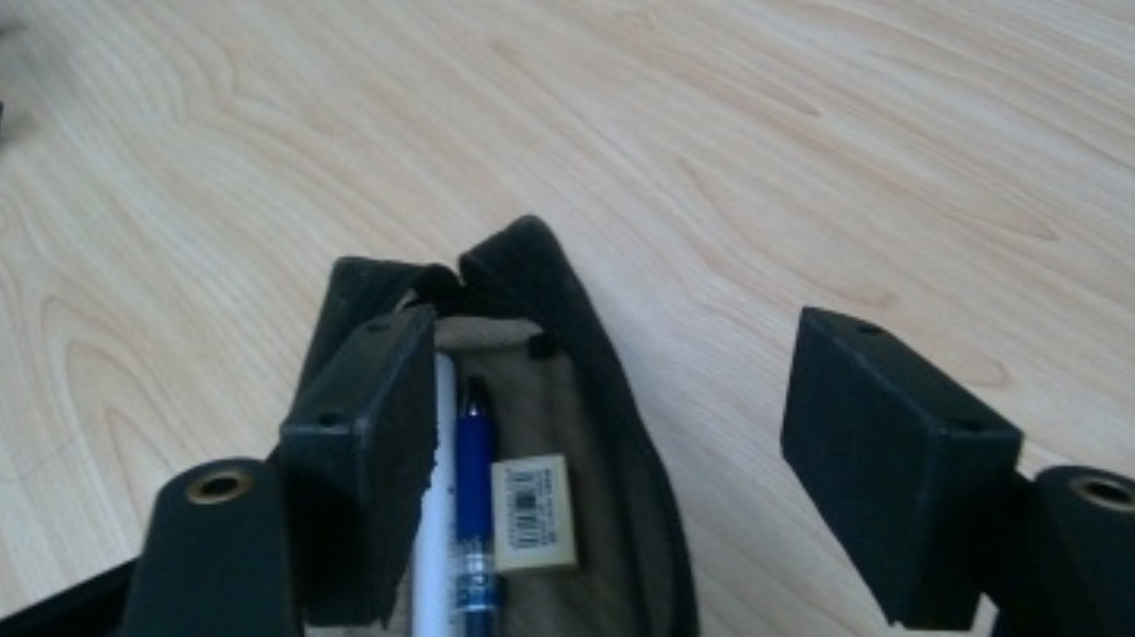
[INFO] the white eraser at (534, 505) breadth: 2.3 centimetres
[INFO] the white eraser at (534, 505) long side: 3.4 centimetres
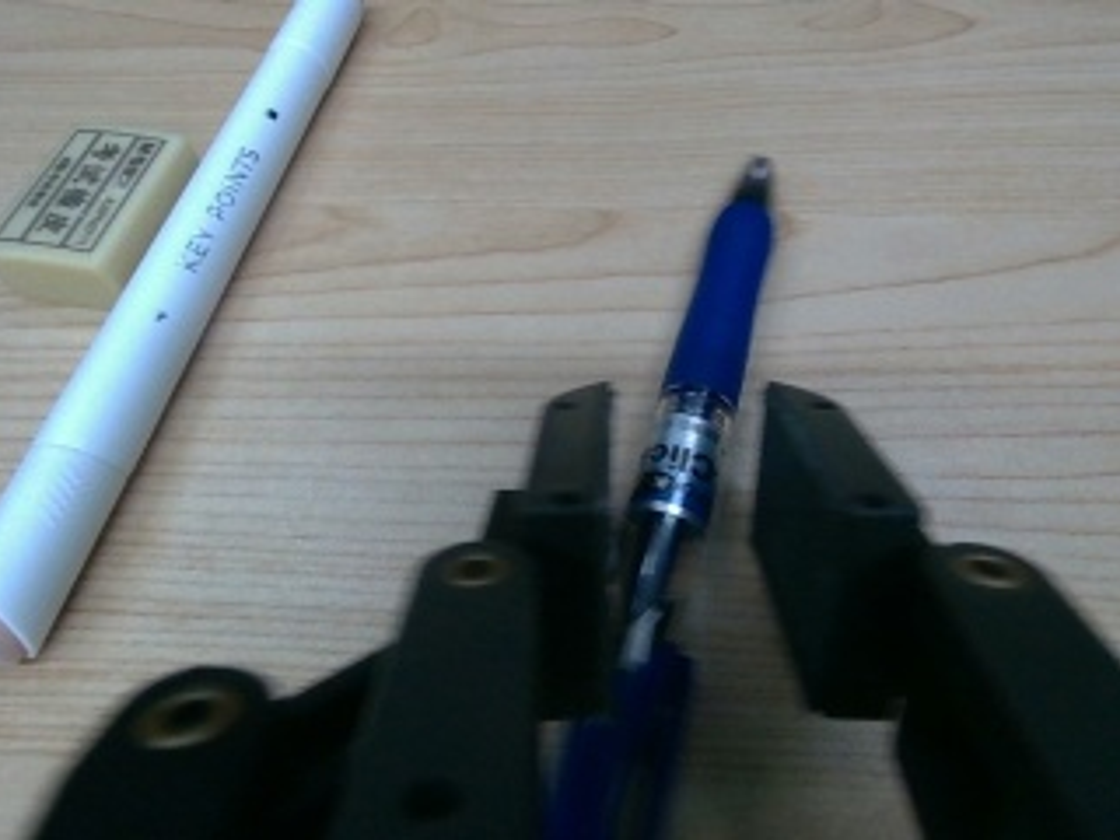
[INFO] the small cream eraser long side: 3.6 centimetres
